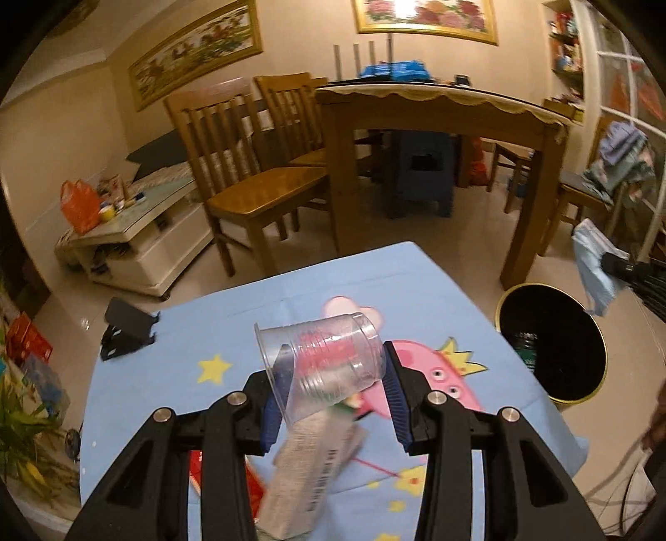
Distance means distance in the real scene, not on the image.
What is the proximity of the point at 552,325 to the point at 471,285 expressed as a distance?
655 mm

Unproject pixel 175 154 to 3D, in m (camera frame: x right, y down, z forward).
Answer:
(-1.727, -1.429, 2.086)

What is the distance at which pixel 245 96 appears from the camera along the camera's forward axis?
0.88 m

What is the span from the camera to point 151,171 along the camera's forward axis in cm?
221.5

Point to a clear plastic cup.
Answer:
(320, 366)

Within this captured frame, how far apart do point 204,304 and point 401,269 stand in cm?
32.8

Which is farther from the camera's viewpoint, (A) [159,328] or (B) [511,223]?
(B) [511,223]

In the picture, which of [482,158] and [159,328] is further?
[482,158]

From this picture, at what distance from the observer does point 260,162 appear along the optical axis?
1.09 meters

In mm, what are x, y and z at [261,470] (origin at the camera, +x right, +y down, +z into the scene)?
(-72, 181, 196)

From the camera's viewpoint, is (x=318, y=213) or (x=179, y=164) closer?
(x=318, y=213)

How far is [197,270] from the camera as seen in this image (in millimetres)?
1290

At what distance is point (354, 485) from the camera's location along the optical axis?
177 mm

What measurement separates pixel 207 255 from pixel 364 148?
108.5cm

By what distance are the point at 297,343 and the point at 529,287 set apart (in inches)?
18.38

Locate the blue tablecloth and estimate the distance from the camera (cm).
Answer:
(200,324), 35.4 cm

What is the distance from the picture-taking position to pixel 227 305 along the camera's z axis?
0.38 metres

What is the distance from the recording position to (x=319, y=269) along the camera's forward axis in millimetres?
410

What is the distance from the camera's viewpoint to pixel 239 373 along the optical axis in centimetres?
28.6
